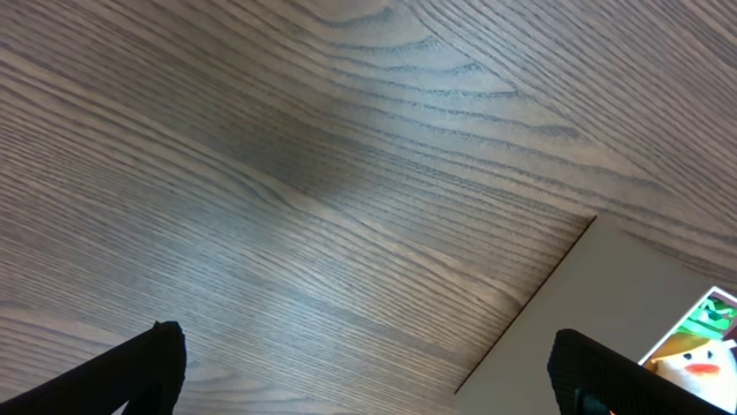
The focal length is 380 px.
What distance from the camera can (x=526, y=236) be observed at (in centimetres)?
27.3

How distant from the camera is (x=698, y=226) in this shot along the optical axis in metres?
0.284

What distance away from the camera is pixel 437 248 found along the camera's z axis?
0.884 ft

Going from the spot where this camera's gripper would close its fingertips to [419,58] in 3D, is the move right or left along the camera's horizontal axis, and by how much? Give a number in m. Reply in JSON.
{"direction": "right", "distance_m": 0.030}

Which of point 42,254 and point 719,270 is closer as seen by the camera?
point 42,254

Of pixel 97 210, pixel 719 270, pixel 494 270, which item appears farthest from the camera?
pixel 719 270

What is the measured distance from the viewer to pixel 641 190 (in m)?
0.269

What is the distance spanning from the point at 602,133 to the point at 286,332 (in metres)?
0.266

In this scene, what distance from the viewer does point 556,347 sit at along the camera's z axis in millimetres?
94

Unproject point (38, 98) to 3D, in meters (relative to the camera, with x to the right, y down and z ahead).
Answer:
(-0.188, -0.062, 0.210)

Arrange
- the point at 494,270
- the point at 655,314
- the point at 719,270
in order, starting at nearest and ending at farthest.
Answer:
1. the point at 655,314
2. the point at 494,270
3. the point at 719,270

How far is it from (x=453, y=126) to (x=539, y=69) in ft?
0.205

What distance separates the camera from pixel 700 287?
19.1 cm

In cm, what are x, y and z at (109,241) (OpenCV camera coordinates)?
(-17.2, 2.2, 24.4)

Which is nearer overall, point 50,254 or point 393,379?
point 50,254

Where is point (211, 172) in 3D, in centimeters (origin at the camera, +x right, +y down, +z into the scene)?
(-10.0, -2.3, 23.4)

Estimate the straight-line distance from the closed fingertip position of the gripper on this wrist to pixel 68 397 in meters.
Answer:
0.060

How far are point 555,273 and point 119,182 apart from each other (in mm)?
309

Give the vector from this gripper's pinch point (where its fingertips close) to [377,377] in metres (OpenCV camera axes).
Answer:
(0.007, 0.106, 0.214)

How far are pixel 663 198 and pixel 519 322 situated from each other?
0.458ft

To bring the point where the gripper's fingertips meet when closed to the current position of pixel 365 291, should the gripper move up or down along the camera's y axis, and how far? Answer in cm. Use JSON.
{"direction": "down", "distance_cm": 2.7}

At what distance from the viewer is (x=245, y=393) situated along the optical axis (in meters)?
0.303

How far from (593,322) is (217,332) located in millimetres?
260

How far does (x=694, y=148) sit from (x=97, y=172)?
1.307 ft

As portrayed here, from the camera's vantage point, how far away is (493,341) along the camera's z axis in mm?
306

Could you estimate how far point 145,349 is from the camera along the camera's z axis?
79mm
